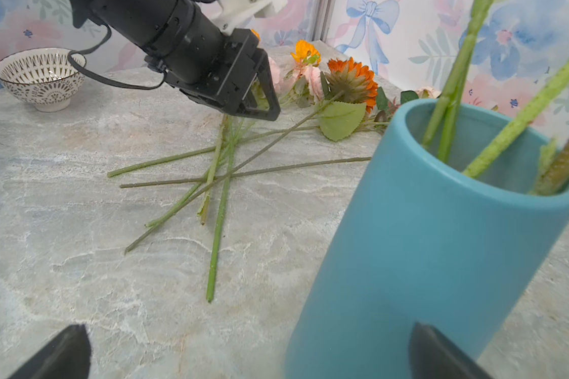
What forward distance along the gripper's axis separates the fingertips from the blue vase? Reply in plain English. About 4 centimetres, forward only.
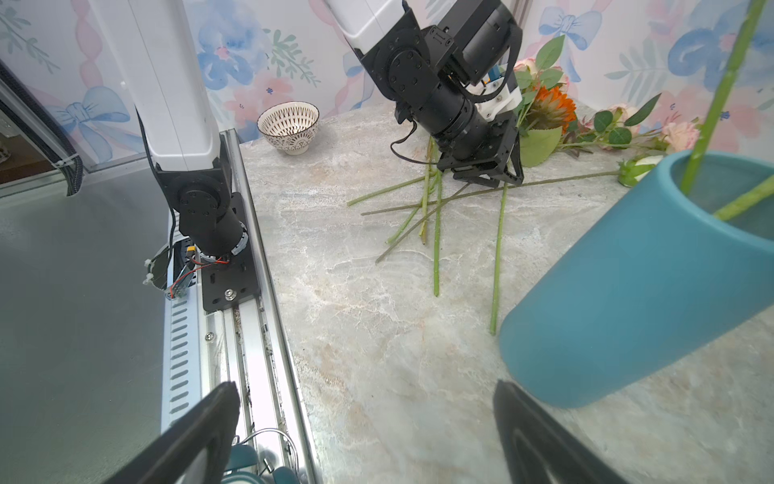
What forward distance along the gripper's axis separates the fingertips from the blue vase? Reply in plain English. About 5 centimetres, forward only.
